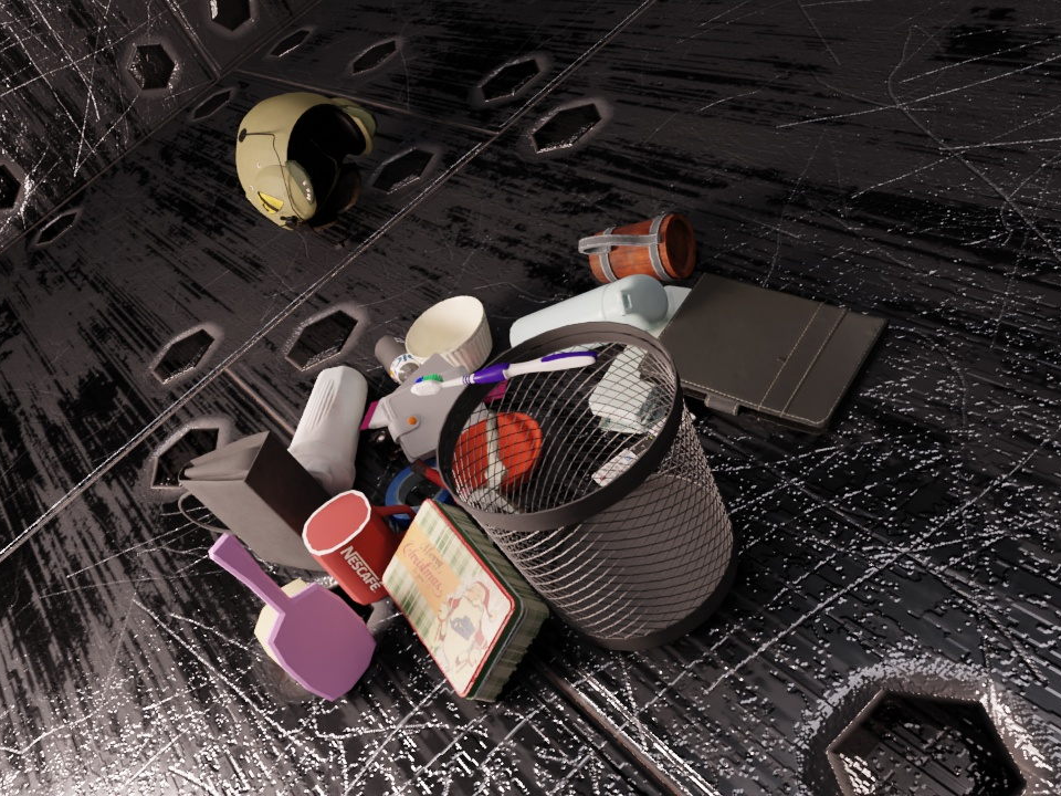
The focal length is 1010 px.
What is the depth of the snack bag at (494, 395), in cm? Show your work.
Edges: (362, 417), (506, 390)
Real size ≈ 18.7 cm
Apparent size = sqrt((506 - 362)^2 + (417 - 390)^2) = 147 px
Depth = focal length * real size / apparent size = 1010 * 18.7 / 147 = 128.5 cm
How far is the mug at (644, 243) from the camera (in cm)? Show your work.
Edges: (589, 266), (695, 240)
Real size ≈ 13.6 cm
Apparent size = sqrt((695 - 589)^2 + (266 - 240)^2) = 109 px
Depth = focal length * real size / apparent size = 1010 * 13.6 / 109 = 126.0 cm
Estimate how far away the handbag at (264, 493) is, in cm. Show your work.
Edges: (200, 457), (323, 570)
Real size ≈ 20.2 cm
Apparent size = sqrt((323 - 200)^2 + (570 - 457)^2) = 167 px
Depth = focal length * real size / apparent size = 1010 * 20.2 / 167 = 122.2 cm
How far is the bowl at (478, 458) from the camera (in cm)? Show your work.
Edges: (454, 452), (542, 452)
Real size ≈ 10.1 cm
Apparent size = 542 - 454 = 88 px
Depth = focal length * real size / apparent size = 1010 * 10.1 / 88 = 115.9 cm
